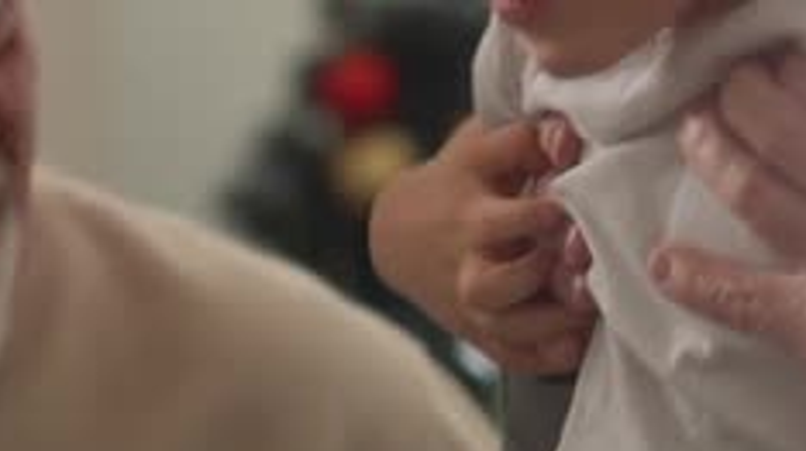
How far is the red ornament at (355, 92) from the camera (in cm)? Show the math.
Edge pixels: (310, 82), (399, 82)
Physical size ≈ 5.3 cm
Size in pixels = 399 - 310 = 89 px
Focal length ≈ 5160 px
Depth = focal length × physical size / size in pixels = 5160 × 5.3 / 89 = 307.3 cm
